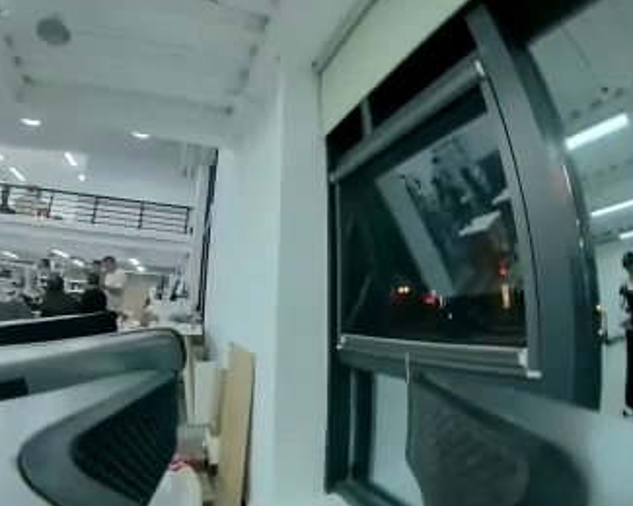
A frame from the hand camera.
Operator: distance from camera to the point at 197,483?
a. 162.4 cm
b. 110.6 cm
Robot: b.
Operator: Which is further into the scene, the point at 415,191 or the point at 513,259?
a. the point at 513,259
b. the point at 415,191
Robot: b.
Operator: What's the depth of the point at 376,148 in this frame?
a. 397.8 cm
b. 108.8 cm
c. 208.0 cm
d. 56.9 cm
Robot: b.
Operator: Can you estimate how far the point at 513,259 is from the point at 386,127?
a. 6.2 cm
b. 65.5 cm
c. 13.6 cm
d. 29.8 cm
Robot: b.
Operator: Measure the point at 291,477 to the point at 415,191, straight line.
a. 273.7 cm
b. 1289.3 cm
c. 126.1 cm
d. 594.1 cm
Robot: c.
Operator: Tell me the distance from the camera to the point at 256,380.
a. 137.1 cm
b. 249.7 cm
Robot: a.
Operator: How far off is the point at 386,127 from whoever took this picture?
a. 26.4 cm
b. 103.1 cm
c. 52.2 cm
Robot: b.
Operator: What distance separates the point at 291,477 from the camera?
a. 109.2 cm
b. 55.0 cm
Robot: a.
